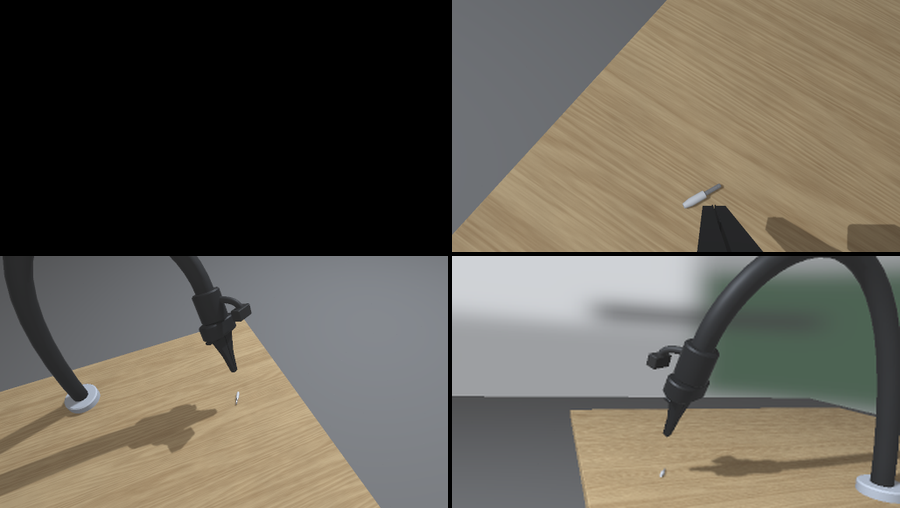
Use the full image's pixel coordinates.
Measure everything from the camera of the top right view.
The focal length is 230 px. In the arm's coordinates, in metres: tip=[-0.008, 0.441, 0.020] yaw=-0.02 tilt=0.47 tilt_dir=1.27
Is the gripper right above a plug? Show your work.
Plug: at (700, 197)
Where the gripper would land: (686, 213)
Offset right in the image ≈ 0.012 m
Offset up in the image ≈ 0.014 m
Image right, in the arm's axes = (cos(yaw), sin(yaw)) = (cos(-0.02), sin(-0.02)) = (1.000, -0.020)
Image up, in the arm's axes = (-sin(yaw), cos(yaw)) = (0.020, 1.000)
Move = offset right × image right + offset up × image up = 0.012 × (1.000, -0.020) + 0.014 × (0.020, 1.000) = (0.012, 0.014) m
Goal = tip + move = (-0.008, 0.441) + (0.012, 0.014) = (0.004, 0.455) m
Distance to move = √(0.012² + 0.014²) = 0.018 m
Lined up (within 0.02 m)? 0.018 < 0.02, so yes
